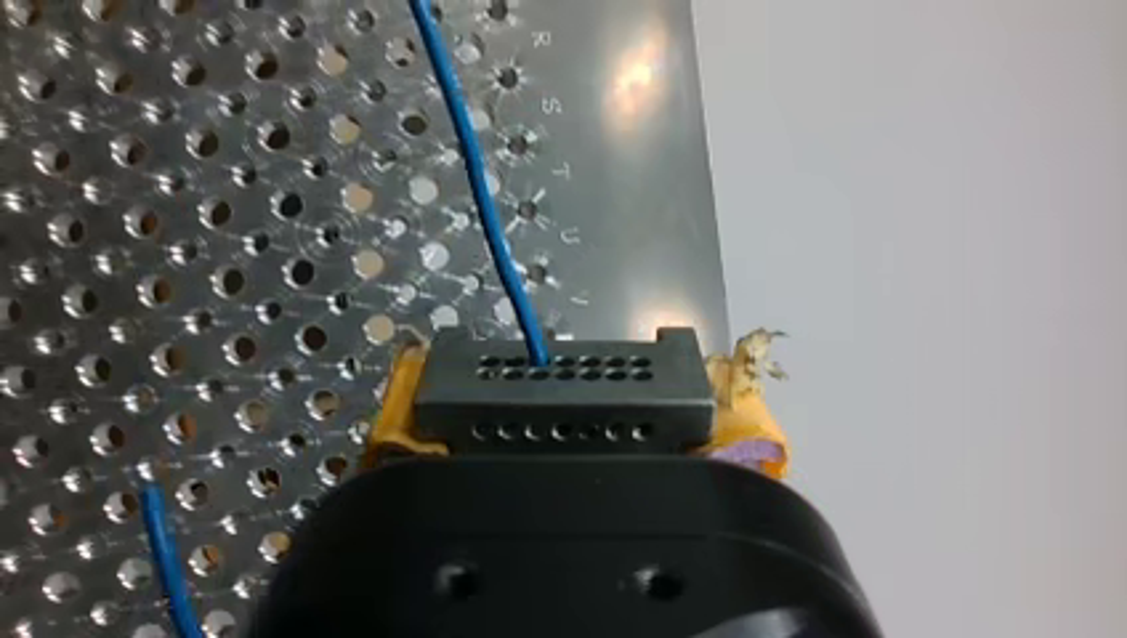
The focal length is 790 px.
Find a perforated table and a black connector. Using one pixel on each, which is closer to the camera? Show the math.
Perforated table: at (200, 200), depth ≈ 23.2 cm
Black connector: at (559, 381), depth ≈ 11.3 cm
Compare the depths: 11.3 < 23.2
Closer: black connector
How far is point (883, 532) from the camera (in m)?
0.287
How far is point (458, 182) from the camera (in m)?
0.246
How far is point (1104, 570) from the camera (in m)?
0.305
